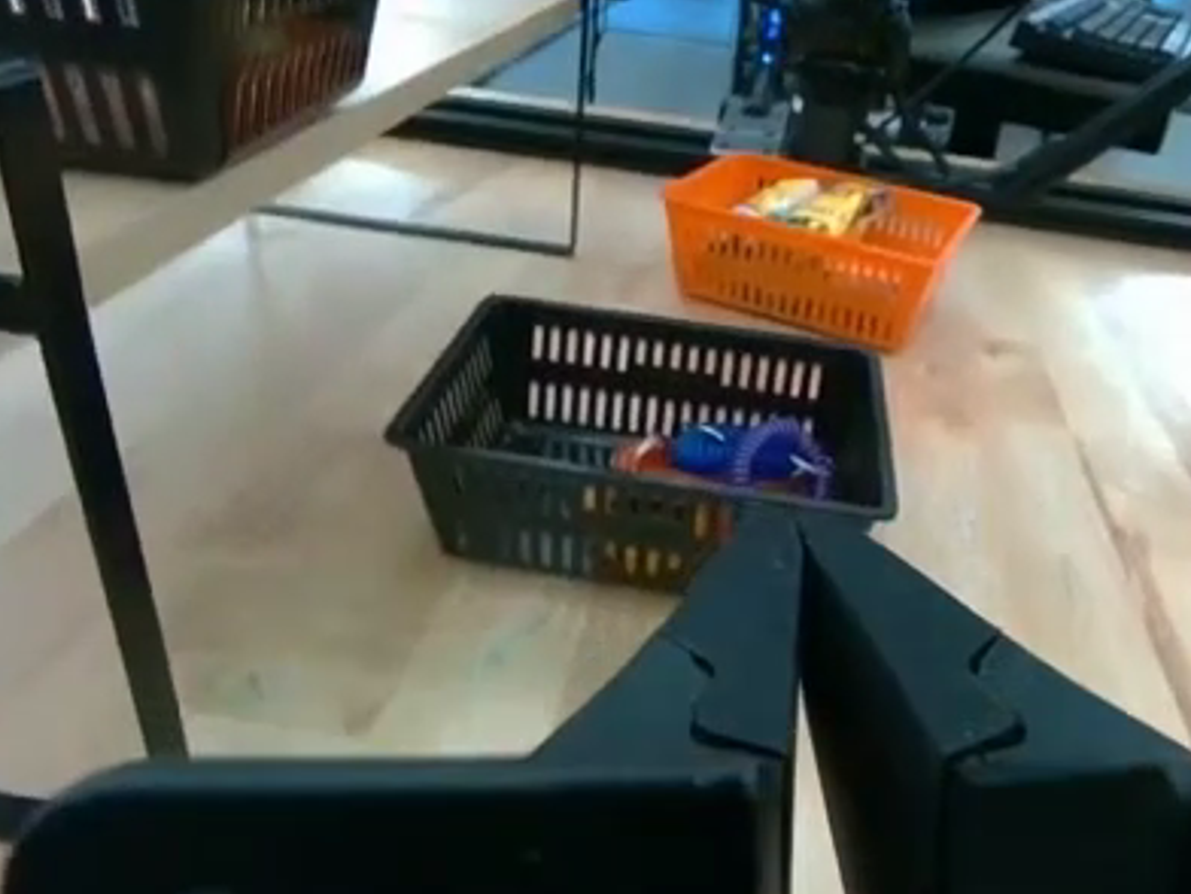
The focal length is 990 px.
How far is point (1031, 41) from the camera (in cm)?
94.4
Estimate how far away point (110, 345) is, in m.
0.449
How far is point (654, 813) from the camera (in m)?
0.035
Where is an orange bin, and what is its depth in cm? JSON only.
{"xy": [849, 287], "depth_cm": 51.3}
